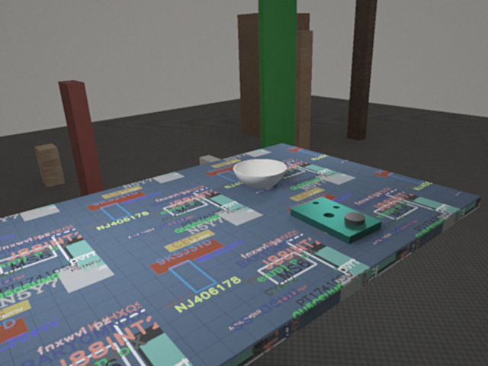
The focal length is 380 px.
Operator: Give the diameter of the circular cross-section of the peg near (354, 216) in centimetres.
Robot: 4.0
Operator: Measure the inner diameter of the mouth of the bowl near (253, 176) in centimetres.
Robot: 13.5
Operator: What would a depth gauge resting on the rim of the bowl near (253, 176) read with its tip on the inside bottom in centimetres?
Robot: 4.0
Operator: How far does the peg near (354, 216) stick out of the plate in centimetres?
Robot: 1.0
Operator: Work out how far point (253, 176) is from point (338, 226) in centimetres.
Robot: 27.1
